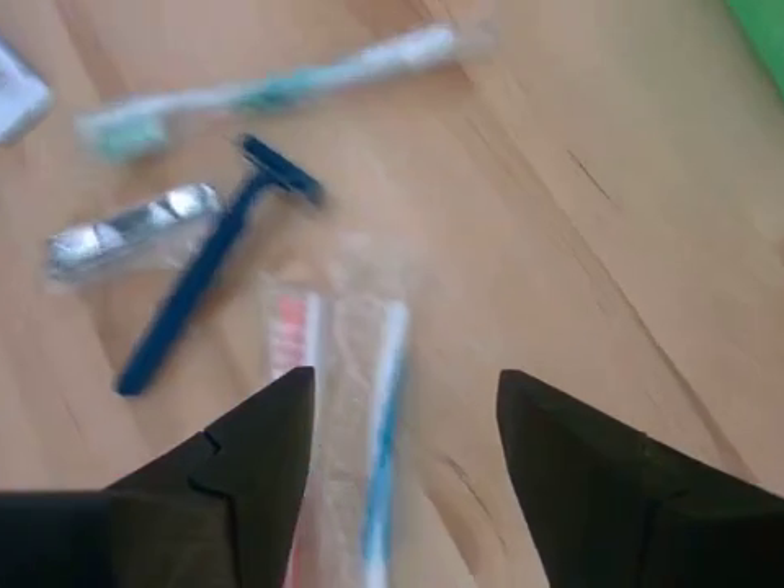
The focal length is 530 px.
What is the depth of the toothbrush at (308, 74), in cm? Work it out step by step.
Actual size ≈ 16.1 cm
Opposite edges: (86, 143), (454, 30)
Size in pixels = √((454 - 86)² + (143 - 30)²) = 385 px
Distance = focal length × actual size / size in pixels = 530 × 16.1 / 385 = 22.2 cm
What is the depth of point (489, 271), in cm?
19.0
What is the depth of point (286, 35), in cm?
22.5
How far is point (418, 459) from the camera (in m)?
0.18
